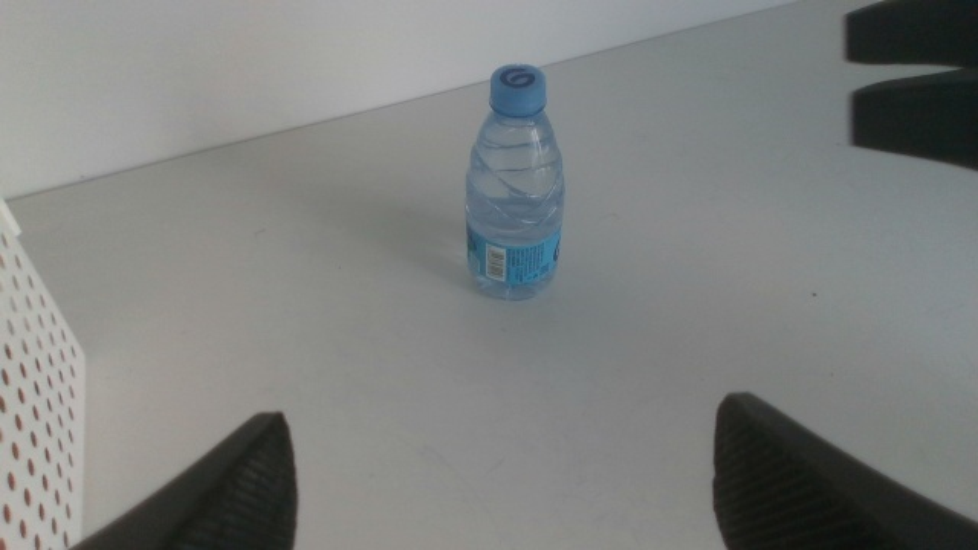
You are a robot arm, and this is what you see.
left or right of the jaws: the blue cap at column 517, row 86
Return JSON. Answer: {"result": "right"}
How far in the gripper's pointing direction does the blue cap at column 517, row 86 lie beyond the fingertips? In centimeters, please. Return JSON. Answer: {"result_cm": 29.1}
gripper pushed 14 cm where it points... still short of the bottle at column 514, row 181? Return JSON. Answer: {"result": true}
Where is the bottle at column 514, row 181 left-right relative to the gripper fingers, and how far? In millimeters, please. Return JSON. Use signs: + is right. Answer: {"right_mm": 11}
